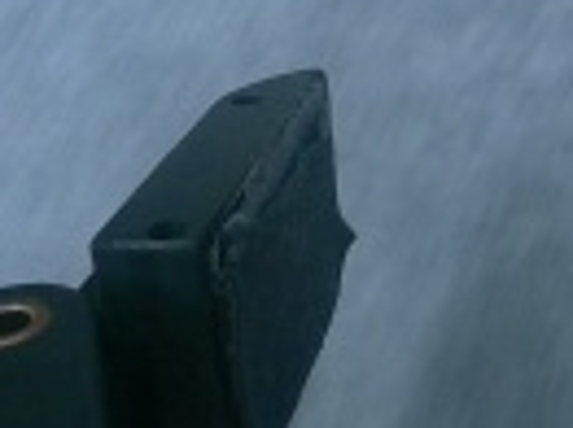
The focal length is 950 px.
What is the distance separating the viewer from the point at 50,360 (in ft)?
0.240

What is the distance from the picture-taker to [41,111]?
6.19 inches

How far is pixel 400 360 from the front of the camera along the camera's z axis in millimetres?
126

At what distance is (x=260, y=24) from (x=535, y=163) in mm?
50

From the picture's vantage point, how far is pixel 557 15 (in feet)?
0.449

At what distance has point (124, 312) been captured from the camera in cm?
7.7

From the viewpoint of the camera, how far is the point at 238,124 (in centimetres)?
9.5

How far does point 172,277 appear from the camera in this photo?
7.5cm

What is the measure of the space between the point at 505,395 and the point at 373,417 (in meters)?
0.017

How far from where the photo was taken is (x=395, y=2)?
0.479 feet

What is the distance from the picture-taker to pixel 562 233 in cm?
12.5

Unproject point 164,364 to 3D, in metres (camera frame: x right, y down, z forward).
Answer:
(-0.009, 0.011, 0.078)

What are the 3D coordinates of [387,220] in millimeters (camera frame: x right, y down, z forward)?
(14, 1, 133)

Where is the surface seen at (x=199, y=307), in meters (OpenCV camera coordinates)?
(-0.006, 0.007, 0.076)
